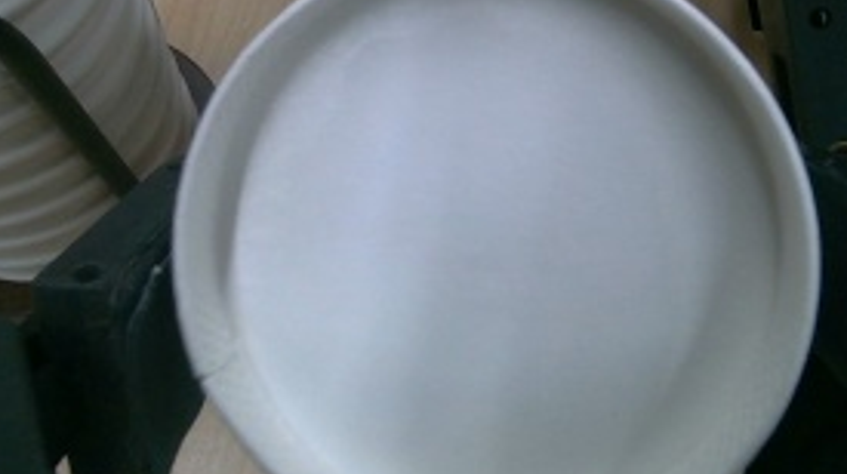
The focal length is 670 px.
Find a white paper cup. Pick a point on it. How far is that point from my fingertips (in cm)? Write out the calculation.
Where the fingertips would meet: pixel (498, 180), depth: about 11.2 cm
White paper cup: pixel (497, 241), depth: about 7.4 cm
Forward = object depth - fingertip depth = 7.4 - 11.2 = -3.8 cm
Right of the fingertips: about -0.4 cm
Down from the fingertips: about 0.5 cm
Total distance = sqrt(forward^2 + right^2 + down^2) = sqrt((-3.8)^2 + (-0.4)^2 + 0.5^2) = 3.9 cm
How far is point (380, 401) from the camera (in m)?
0.074
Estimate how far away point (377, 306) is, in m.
0.075
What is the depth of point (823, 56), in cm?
11.0
